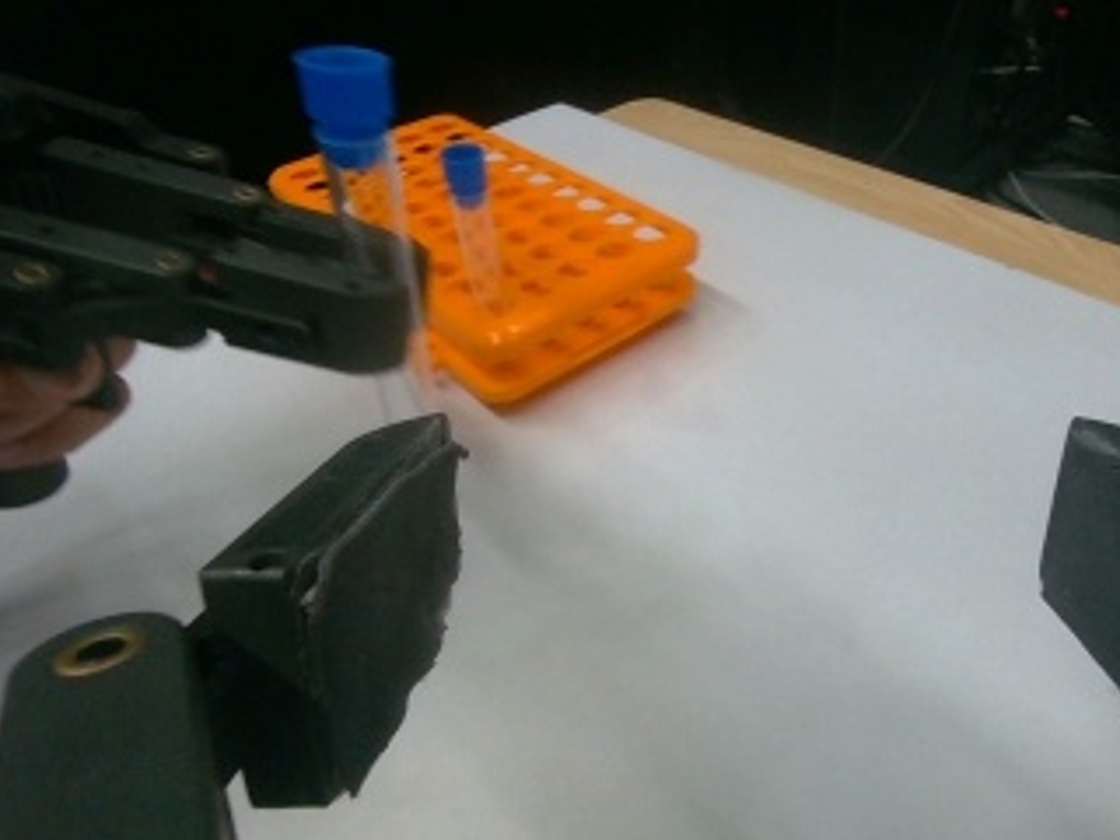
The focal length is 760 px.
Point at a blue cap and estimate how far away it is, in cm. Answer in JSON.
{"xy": [344, 75], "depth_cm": 15.0}
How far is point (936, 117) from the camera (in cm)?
148.9
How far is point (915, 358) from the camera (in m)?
0.35
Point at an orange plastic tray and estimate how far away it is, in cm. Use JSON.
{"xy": [596, 253], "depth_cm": 34.9}
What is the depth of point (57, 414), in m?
0.19
